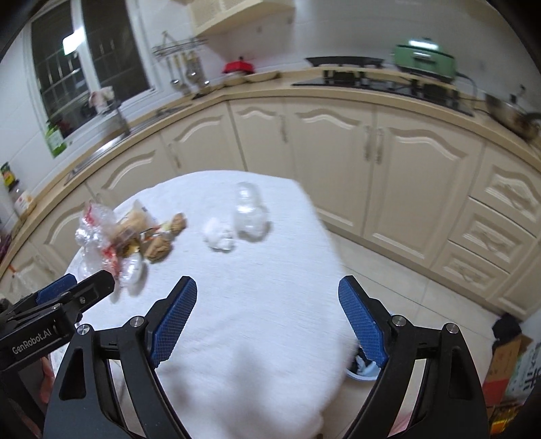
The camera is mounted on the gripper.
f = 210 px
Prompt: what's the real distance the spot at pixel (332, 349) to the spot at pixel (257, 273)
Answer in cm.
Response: ~11 cm

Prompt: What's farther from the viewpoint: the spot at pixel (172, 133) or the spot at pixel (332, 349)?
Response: The spot at pixel (172, 133)

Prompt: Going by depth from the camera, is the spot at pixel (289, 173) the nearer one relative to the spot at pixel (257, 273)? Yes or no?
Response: No

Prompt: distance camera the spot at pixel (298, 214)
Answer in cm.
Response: ~27 cm

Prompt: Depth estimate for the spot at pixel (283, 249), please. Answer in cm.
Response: ~24 cm

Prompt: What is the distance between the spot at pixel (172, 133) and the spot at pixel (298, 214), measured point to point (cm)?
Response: ~86 cm

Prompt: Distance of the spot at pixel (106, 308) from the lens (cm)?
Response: ~22 cm

